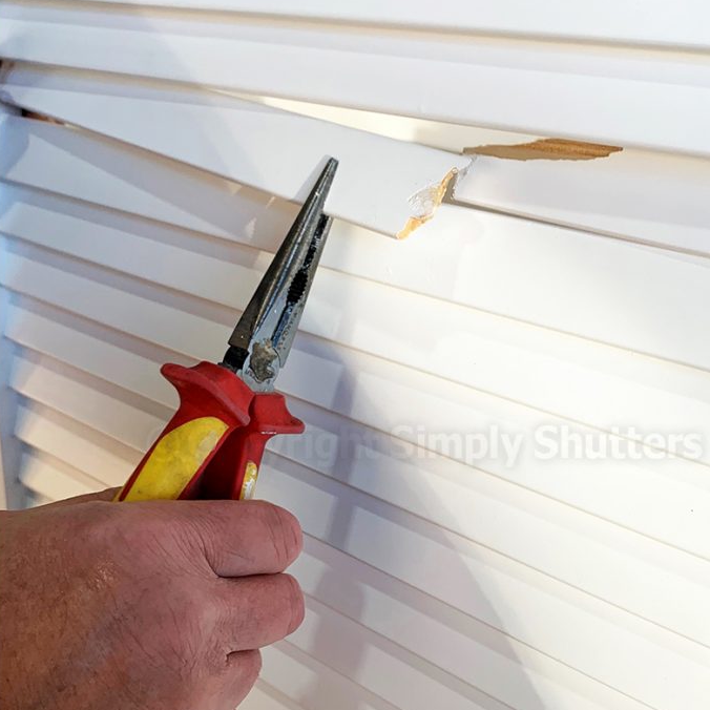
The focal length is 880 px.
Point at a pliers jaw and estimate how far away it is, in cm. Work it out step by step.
Location: (282, 293)
Edge pixels: (246, 381), (336, 162)
Span in pixels = √((336 − 246)² + (381 − 162)²) = 237 px
Actual span ≈ 7.6 cm
Depth = focal length × actual span / span in pixels = 880 × 7.6 / 237 = 28.2 cm
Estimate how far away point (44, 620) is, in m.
0.242
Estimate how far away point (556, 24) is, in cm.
25.3
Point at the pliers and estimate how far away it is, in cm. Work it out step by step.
Location: (237, 380)
Edge pixels: (180, 497), (335, 161)
Span in pixels = √((335 − 180)² + (497 − 161)²) = 370 px
Actual span ≈ 11.5 cm
Depth = focal length × actual span / span in pixels = 880 × 11.5 / 370 = 27.4 cm
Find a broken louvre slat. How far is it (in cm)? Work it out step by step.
Location: (250, 142)
Edge pixels: (4, 77), (443, 193)
Span in pixels = √((443 − 4)² + (193 − 77)²) = 454 px
Actual span ≈ 15.8 cm
Depth = focal length × actual span / span in pixels = 880 × 15.8 / 454 = 30.6 cm
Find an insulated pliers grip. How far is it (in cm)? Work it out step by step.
Location: (189, 432)
Edge pixels: (147, 500), (229, 370)
Span in pixels = √((229 − 147)² + (500 − 370)²) = 154 px
Actual span ≈ 4.6 cm
Depth = focal length × actual span / span in pixels = 880 × 4.6 / 154 = 26.3 cm
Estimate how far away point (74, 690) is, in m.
0.240
